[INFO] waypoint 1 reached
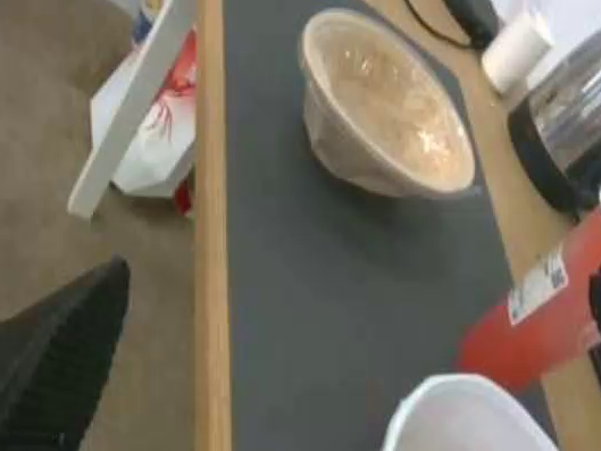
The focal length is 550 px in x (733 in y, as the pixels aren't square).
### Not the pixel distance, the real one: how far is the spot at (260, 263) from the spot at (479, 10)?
Somewhere around 27.8 inches.

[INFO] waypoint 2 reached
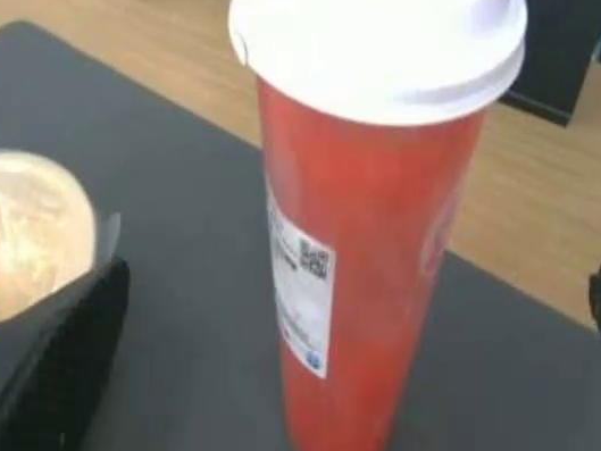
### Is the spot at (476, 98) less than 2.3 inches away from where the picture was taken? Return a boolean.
false

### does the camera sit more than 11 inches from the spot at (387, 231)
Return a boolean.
false

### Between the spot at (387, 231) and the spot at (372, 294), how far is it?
My estimate is 0.9 inches.

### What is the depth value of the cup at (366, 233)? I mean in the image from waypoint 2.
The depth is 6.8 inches.

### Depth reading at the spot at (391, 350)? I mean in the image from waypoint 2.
The spot at (391, 350) sits about 8.4 inches away.

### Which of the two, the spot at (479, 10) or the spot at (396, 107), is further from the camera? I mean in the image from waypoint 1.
It's the spot at (479, 10).

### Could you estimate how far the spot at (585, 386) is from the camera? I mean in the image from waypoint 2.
Somewhere near 12.1 inches.

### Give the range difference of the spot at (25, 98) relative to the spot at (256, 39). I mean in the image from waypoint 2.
Roughly 11.5 inches.

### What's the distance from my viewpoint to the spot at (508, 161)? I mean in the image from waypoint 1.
32.8 inches.

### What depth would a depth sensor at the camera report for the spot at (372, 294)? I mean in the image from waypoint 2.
Estimated at 7.4 inches.

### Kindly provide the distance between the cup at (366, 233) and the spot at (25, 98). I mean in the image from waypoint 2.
About 14.5 inches.

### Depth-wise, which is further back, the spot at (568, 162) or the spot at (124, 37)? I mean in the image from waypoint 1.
The spot at (124, 37) is the more distant one.

